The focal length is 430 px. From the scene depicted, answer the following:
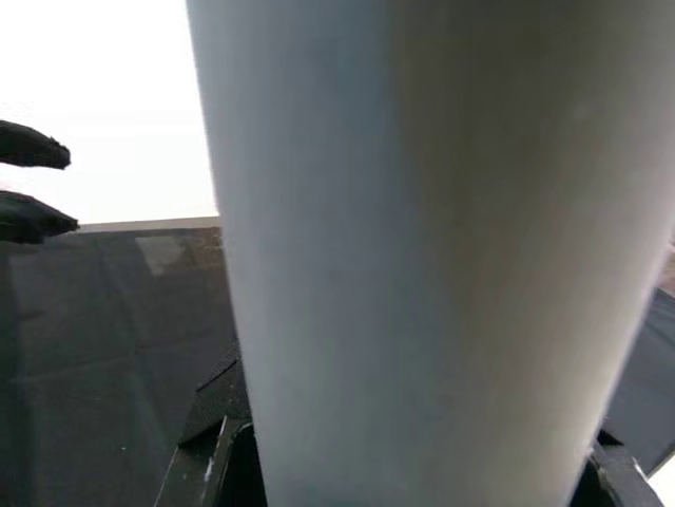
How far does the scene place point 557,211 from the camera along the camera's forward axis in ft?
0.145

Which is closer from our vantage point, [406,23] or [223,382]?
[406,23]

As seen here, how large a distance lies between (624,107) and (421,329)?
0.030 metres

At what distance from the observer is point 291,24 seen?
4.0 centimetres

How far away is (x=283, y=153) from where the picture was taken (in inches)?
1.81

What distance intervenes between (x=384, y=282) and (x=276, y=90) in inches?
0.91

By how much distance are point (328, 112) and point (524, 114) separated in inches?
0.74

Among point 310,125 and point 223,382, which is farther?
point 223,382

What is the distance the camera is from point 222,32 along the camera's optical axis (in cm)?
4.5

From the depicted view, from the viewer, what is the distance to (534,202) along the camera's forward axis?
0.143 feet

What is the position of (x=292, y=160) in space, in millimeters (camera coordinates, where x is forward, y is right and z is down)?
(46, -5, -9)

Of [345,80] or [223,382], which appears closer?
[345,80]

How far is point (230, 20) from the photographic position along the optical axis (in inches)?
1.72

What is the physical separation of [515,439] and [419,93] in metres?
0.044

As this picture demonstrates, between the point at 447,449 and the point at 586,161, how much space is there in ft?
0.125

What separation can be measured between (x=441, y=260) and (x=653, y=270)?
2.9 centimetres

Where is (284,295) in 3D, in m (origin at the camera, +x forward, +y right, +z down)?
(0.051, -0.007, 0.006)

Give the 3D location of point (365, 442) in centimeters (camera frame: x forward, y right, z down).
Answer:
(5.6, 0.3, 2.5)

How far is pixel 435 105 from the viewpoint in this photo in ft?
0.133

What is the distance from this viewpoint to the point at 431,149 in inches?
1.66

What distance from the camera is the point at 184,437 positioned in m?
0.067
